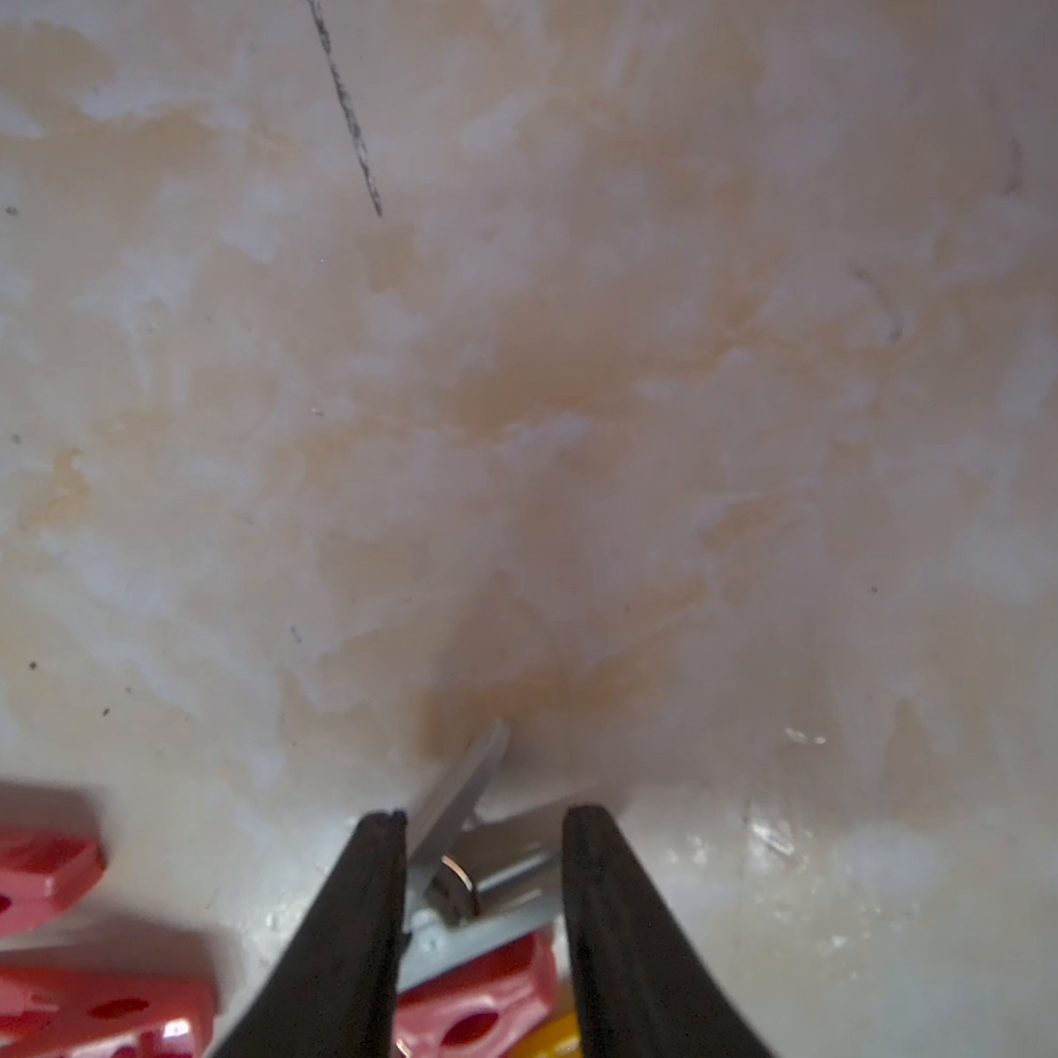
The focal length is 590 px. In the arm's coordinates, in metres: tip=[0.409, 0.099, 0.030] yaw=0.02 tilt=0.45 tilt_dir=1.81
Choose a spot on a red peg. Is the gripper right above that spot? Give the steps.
Red peg: at (468, 1011)
Where the gripper would land: (512, 804)
Gap right in the image ≈ -0.008 m
Gap up in the image ≈ -0.032 m
Image right, in the arm's axes = (cos(yaw), sin(yaw)) = (cos(0.02), sin(0.02)) = (1.000, 0.020)
Image up, in the arm's axes = (-sin(yaw), cos(yaw)) = (-0.020, 1.000)
Move = gap right × image right + gap up × image up = -0.008 × (1.000, 0.020) + (-0.032) × (-0.020, 1.000) = (-0.007, -0.032) m
Target = tip + move = (0.409, 0.099) + (-0.007, -0.032) = (0.402, 0.067) m
Distance to move = √((-0.007)² + (-0.032)²) = 0.033 m
Lined up (within 0.02 m)? 0.033 ≥ 0.02, so no
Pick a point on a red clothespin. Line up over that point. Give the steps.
Red clothespin: at (63, 1011)
Where the gripper would land: (512, 804)
Gap right in the image ≈ -0.087 m
Gap up in the image ≈ -0.039 m
Image right, in the arm's axes = (cos(yaw), sin(yaw)) = (cos(0.02), sin(0.02)) = (1.000, 0.020)
Image up, in the arm's axes = (-sin(yaw), cos(yaw)) = (-0.020, 1.000)
Move = gap right × image right + gap up × image up = -0.087 × (1.000, 0.020) + (-0.039) × (-0.020, 1.000) = (-0.086, -0.041) m
Target = tip + move = (0.409, 0.099) + (-0.086, -0.041) = (0.323, 0.058) m
Distance to move = √((-0.086)² + (-0.041)²) = 0.095 m
Already lined up (within 0.02 m)? 0.095 ≥ 0.02, so no
